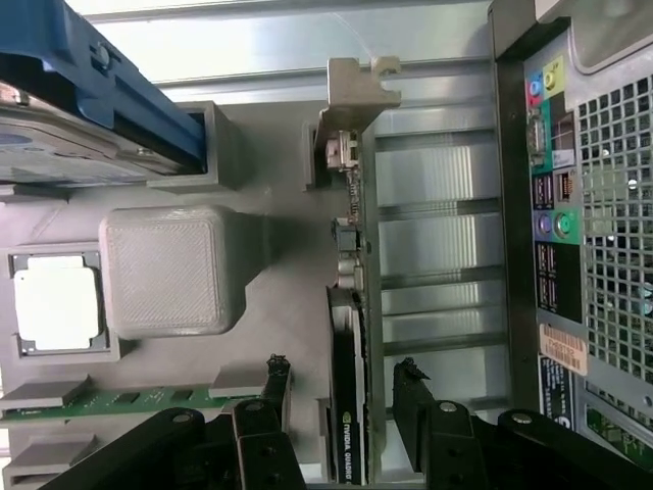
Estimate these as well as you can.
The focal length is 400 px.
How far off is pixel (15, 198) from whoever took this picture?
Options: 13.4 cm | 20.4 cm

20.4 cm

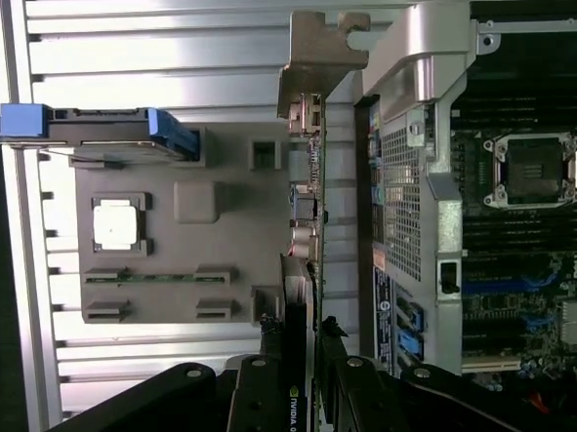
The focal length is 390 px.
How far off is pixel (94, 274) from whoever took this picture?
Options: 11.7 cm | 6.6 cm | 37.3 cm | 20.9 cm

37.3 cm

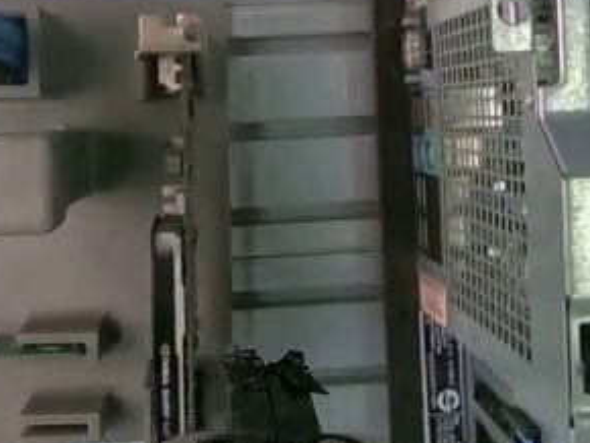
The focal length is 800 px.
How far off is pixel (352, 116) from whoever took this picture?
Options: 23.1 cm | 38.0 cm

38.0 cm

